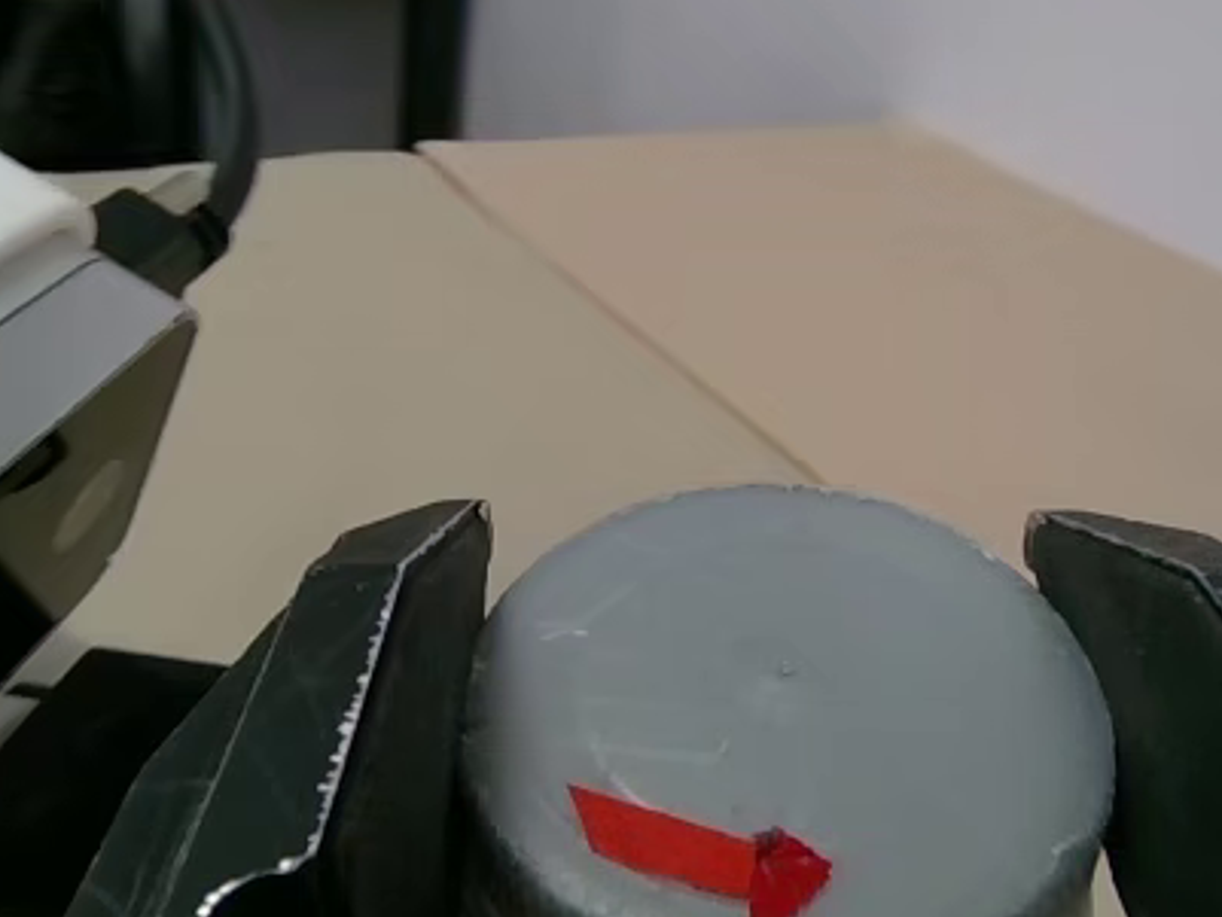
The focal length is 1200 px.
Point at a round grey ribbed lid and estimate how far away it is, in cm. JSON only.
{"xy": [802, 662], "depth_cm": 8.4}
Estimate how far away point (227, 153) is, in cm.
14.6
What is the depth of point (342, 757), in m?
0.062
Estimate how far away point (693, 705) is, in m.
0.081
